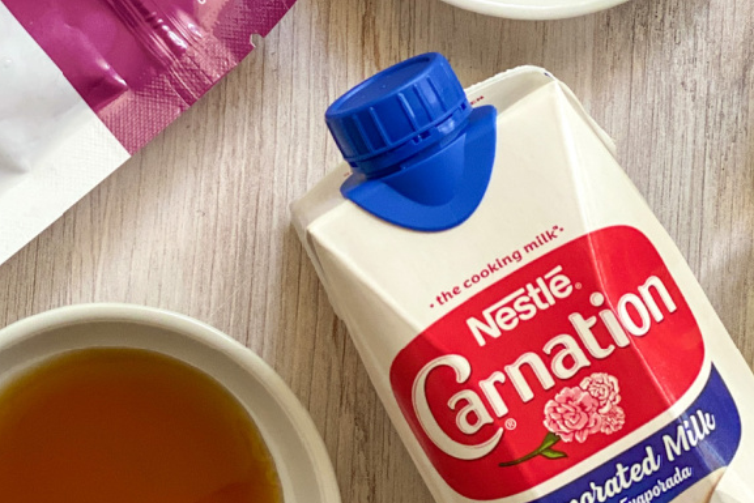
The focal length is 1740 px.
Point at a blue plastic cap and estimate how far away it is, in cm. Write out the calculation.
Pixel: (399, 115)
Edges: (340, 148), (459, 80)
Size in the image = sqrt((459 - 340)^2 + (148 - 80)^2) = 137 px
Physical size: about 2.9 cm
Distance = focal length * physical size / size in the image = 1740 * 2.9 / 137 = 36.8 cm
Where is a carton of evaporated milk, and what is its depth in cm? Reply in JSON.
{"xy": [601, 451], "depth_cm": 37.5}
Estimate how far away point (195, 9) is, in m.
0.429
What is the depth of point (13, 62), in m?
0.415
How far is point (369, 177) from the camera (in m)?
0.383
